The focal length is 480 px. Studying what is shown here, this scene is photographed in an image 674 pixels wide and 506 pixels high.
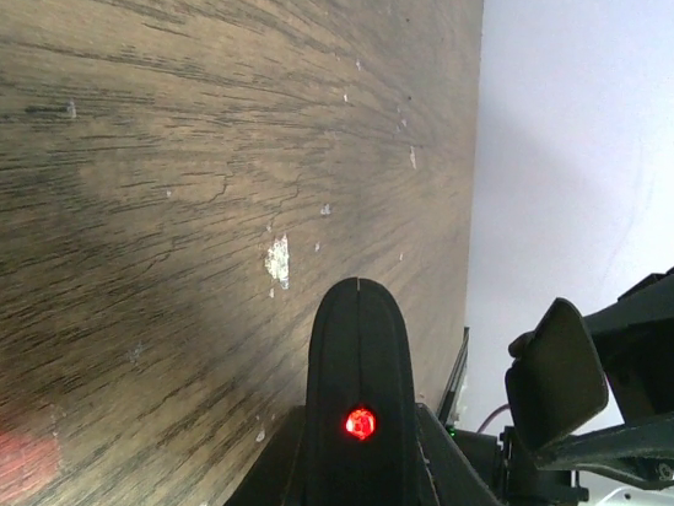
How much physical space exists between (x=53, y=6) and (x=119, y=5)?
0.050 ft

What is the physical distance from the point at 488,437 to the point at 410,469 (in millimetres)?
528

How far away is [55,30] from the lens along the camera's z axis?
0.274ft

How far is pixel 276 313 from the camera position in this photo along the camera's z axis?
16.6 centimetres

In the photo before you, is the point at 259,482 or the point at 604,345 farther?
the point at 604,345

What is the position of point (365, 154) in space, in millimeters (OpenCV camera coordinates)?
(14, -50, 243)

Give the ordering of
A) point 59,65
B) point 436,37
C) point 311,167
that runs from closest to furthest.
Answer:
point 59,65 < point 311,167 < point 436,37

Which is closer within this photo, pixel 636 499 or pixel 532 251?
pixel 636 499

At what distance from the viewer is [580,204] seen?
722 millimetres

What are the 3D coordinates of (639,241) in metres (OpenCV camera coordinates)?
(0.457, -0.018, 0.705)

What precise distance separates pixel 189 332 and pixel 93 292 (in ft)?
0.106

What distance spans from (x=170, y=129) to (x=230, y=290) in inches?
1.90

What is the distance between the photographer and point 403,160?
12.40 inches

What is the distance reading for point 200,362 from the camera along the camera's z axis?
12.8 centimetres

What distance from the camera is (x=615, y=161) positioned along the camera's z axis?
2.273 feet

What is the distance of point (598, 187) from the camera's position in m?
0.708

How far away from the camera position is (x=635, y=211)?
698mm

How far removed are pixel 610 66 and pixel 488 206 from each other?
10.32 inches

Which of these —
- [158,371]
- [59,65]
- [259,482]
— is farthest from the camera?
[158,371]

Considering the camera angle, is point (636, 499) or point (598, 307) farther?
point (598, 307)

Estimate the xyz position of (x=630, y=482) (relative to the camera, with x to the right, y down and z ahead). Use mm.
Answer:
(129, 101, 203)

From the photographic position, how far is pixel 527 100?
2.354 feet

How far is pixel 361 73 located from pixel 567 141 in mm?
593
